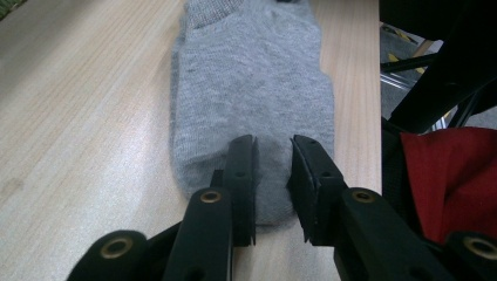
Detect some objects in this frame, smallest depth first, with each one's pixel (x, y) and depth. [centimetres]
1. red cloth: [453, 172]; 20.8 cm
2. black chair: [462, 75]; 31.7 cm

